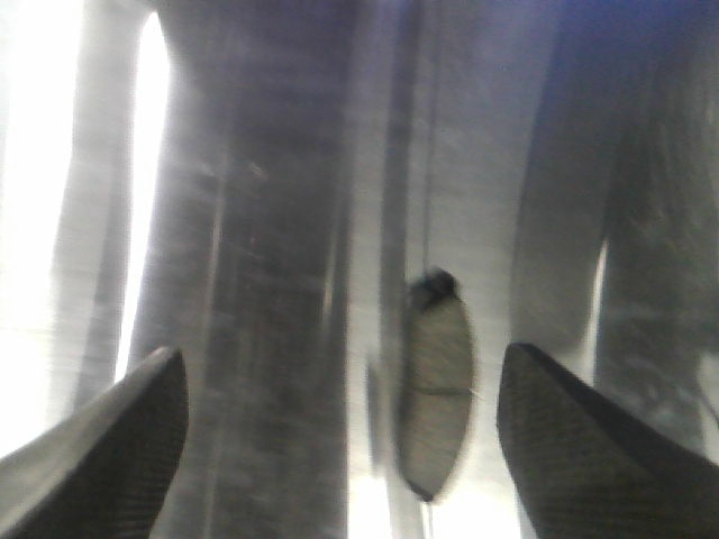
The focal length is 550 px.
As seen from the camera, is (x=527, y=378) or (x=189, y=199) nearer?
(x=527, y=378)

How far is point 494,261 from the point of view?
305 millimetres

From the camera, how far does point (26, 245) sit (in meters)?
0.27

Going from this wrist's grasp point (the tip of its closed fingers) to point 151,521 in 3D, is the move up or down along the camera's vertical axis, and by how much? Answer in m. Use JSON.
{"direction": "down", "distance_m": 0.021}

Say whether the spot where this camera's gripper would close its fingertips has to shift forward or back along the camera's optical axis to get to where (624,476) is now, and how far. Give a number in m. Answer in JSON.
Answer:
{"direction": "back", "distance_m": 0.047}

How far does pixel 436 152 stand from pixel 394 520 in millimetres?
199

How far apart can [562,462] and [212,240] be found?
8.72 inches

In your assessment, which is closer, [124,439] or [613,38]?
[124,439]

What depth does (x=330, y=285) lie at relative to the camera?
11.54 inches

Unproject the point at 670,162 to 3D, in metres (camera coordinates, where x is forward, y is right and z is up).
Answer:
(0.320, 0.186, 0.047)

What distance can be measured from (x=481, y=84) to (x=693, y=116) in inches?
5.07

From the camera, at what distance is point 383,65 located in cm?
29.8

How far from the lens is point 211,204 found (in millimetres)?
284

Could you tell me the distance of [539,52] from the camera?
1.012 feet

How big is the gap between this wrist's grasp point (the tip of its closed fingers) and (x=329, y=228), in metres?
0.18

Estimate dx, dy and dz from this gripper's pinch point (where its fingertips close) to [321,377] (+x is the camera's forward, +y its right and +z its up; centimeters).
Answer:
(17.2, -1.3, -4.0)

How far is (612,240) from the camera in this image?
0.32 meters

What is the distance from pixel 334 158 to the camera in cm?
29.4

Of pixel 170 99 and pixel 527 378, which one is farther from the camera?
pixel 170 99

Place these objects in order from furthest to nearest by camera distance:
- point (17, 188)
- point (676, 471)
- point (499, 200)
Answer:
point (499, 200) → point (17, 188) → point (676, 471)

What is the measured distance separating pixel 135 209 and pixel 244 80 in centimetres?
8.6

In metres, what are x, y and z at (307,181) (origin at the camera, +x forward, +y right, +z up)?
(0.292, -0.020, 0.034)

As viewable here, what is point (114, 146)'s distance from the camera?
277mm

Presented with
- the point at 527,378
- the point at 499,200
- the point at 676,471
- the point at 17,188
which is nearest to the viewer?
the point at 676,471

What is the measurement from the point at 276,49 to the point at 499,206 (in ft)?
0.48

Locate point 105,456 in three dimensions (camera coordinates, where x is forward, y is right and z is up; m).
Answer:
(0.082, -0.035, -0.031)

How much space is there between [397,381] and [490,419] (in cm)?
5.8
